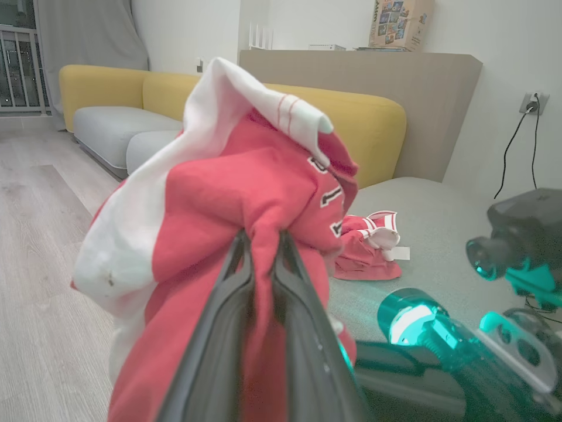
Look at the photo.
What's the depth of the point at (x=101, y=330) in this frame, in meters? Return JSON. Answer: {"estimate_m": 0.77}
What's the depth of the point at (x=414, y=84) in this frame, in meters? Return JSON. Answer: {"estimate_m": 1.27}
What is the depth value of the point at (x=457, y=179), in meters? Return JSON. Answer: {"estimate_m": 1.45}
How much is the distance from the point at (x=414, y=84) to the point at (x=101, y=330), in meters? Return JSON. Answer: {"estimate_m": 1.49}
